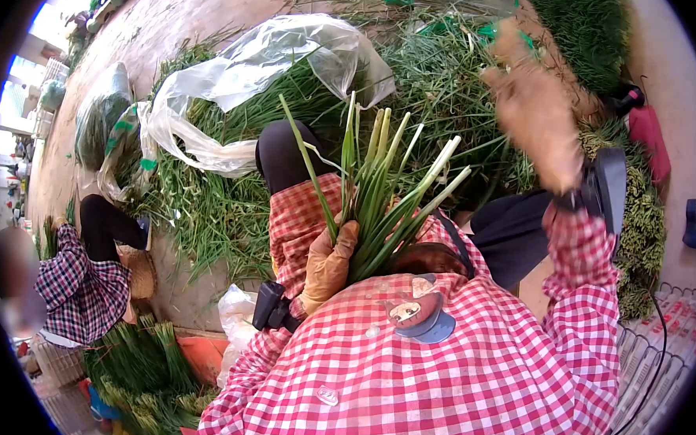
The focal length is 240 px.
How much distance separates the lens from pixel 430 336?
0.192 meters

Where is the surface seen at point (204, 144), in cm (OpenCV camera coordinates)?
(-34.6, -17.0, 49.4)

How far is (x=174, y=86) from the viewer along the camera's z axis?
0.394m

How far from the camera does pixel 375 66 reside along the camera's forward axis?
51.4 cm

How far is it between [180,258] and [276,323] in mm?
841

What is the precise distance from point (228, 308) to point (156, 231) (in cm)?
55.1

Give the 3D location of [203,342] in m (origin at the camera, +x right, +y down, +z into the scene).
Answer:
(-0.635, 0.552, 0.829)

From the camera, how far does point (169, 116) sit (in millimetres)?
452

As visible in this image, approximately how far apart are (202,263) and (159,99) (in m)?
0.646

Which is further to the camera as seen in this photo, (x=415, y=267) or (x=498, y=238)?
(x=498, y=238)

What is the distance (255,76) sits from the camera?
536 millimetres

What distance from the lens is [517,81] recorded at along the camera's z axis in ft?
0.464

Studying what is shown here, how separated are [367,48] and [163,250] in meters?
1.131

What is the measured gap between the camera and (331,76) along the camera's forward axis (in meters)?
0.538

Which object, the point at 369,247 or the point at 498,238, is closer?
the point at 369,247

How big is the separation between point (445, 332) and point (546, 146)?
18.5 centimetres

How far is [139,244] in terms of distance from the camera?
2.829 feet

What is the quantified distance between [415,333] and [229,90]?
2.037ft

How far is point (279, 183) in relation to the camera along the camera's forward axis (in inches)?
14.51

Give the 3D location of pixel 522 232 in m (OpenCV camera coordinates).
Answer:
(0.340, 0.033, 0.387)
